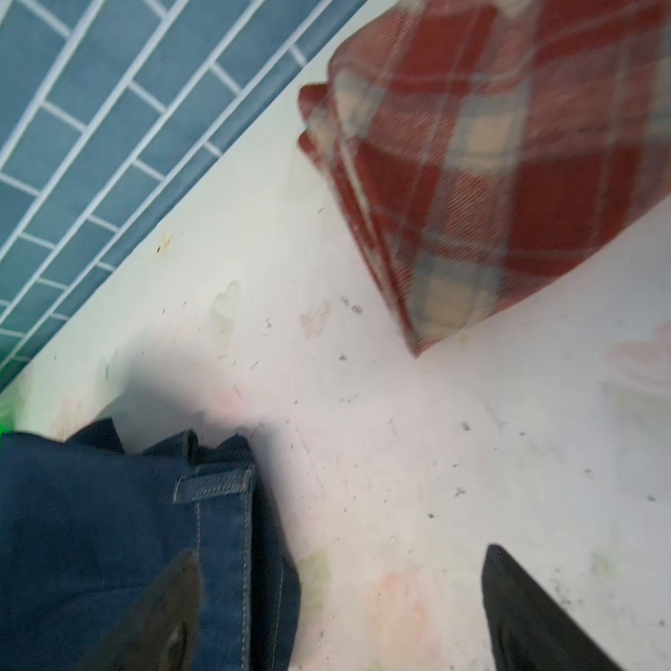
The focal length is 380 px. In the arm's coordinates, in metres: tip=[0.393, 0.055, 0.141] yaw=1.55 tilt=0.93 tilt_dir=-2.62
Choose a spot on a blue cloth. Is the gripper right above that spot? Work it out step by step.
Blue cloth: pixel (93, 515)
Spot straight below the gripper: (471, 516)
Error right in the picture ~ -0.249 m
Error up in the picture ~ -0.008 m
Picture right, in the arm's axes = (cos(yaw), sin(yaw)) = (cos(1.55), sin(1.55)) = (0.021, 1.000)
Picture up, in the arm's axes = (-sin(yaw), cos(yaw)) = (-1.000, 0.021)
Move = error right * picture right + error up * picture up = -0.249 * (0.021, 1.000) + (-0.008) * (-1.000, 0.021) = (0.003, -0.249) m
New position = tip + move = (0.393, 0.055) + (0.003, -0.249) = (0.396, -0.194) m
Distance to move = sqrt(0.003**2 + (-0.249)**2) = 0.249 m
Lined up (within 0.02 m)? 0.249 >= 0.02, so no
